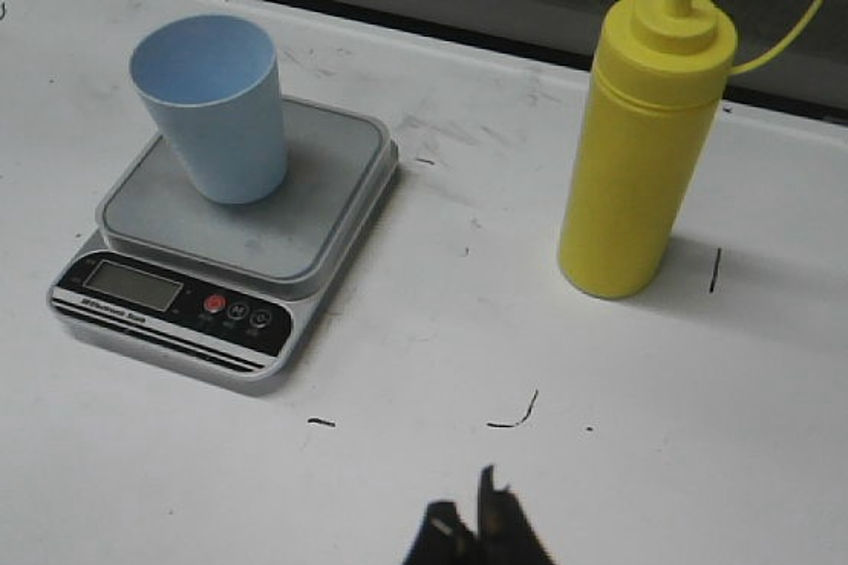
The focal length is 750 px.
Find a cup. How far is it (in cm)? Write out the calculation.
Location: (205, 69)
Edge pixels: (165, 138), (277, 75)
Size in pixels = sqrt((277 - 165)^2 + (138 - 75)^2) = 129 px
Actual size ≈ 6.9 cm
Distance from the camera = focal length * actual size / size in pixels = 750 * 6.9 / 129 = 40.1 cm
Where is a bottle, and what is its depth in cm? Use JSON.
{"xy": [665, 54], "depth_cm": 33.5}
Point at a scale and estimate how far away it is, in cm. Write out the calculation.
Location: (212, 291)
Edge pixels: (126, 173), (332, 287)
Size in pixels = sqrt((332 - 126)^2 + (287 - 173)^2) = 235 px
Actual size ≈ 14.8 cm
Distance from the camera = focal length * actual size / size in pixels = 750 * 14.8 / 235 = 47.2 cm
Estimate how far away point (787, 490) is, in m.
0.399
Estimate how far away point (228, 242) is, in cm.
43.7
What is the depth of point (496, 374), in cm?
43.6
